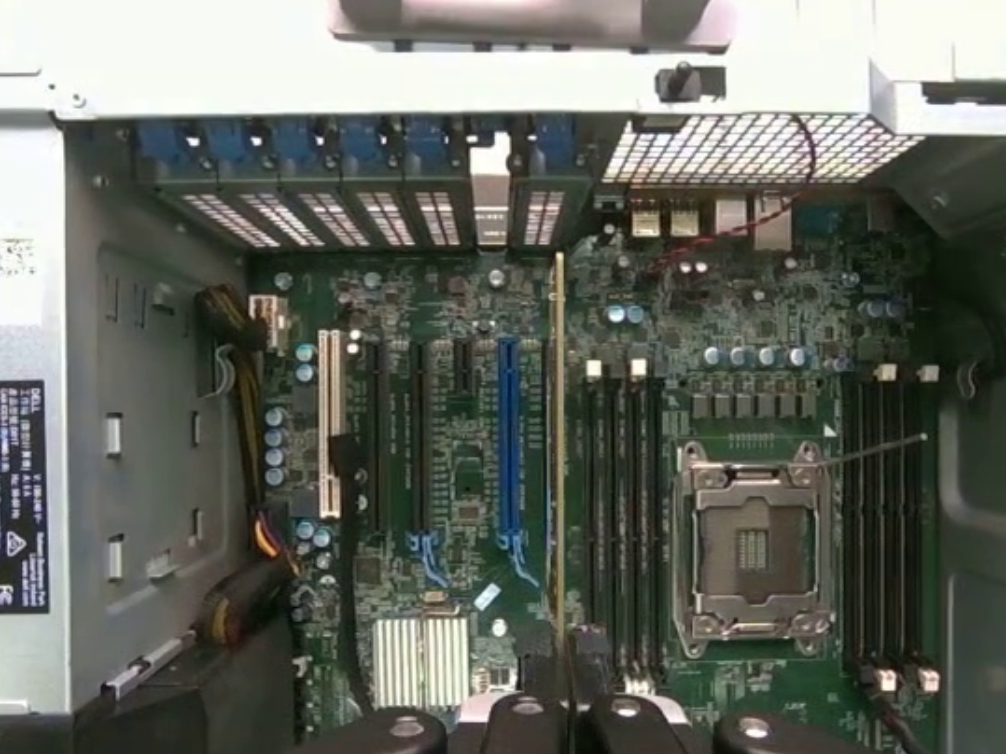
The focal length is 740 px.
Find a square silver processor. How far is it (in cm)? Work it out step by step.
Location: (751, 527)
Opposite edges: (753, 463), (753, 639)
Span in pixels = 639 − 463 = 176 px
Actual span ≈ 8.3 cm
Depth = focal length × actual span / span in pixels = 740 × 8.3 / 176 = 34.9 cm
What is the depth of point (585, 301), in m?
0.35
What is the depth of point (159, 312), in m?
0.26
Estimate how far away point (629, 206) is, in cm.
33.2
